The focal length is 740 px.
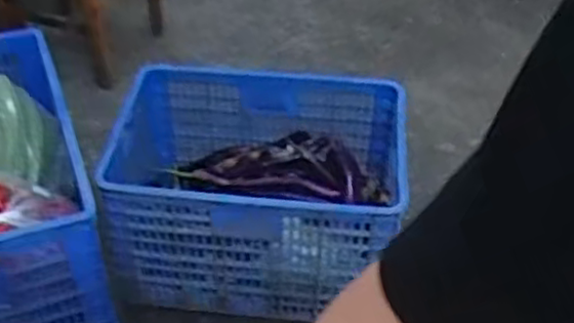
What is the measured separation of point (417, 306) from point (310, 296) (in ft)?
4.367

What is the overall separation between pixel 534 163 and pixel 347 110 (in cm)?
146.8

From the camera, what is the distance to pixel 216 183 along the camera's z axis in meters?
1.808

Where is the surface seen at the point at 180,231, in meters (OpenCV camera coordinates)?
(-0.212, 0.140, 1.481)

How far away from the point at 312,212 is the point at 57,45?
1199mm

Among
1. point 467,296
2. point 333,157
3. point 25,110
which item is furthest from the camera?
point 333,157

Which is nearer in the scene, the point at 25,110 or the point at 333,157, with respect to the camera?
the point at 25,110

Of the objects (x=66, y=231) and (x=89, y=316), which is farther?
(x=89, y=316)

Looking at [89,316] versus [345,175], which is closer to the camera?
[89,316]

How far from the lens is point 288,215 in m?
1.404

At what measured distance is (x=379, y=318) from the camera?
0.951 ft

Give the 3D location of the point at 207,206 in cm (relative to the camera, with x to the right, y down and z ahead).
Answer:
(-15.1, 8.6, 140.9)

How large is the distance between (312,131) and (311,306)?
1.316 ft

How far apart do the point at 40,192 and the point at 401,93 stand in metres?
0.793

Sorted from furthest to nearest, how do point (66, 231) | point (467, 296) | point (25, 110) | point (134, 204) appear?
point (25, 110)
point (134, 204)
point (66, 231)
point (467, 296)

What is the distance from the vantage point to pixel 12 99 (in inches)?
62.47

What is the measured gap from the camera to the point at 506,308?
0.277m

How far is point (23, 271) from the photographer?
1303mm

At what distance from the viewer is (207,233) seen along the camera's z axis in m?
1.435

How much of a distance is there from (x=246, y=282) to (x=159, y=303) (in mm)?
199

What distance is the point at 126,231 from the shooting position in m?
1.477

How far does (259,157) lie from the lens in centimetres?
176.2

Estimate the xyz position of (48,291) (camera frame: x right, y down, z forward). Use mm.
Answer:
(-443, 242, 1363)
